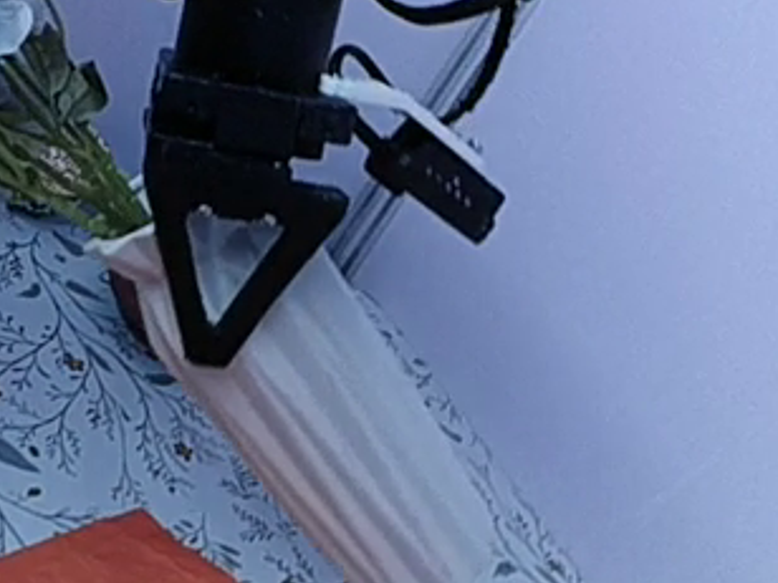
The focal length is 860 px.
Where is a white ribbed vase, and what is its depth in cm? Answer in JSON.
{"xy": [342, 450], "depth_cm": 34.8}
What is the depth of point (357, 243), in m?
0.908
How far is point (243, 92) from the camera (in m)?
0.264
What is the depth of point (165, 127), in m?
0.266
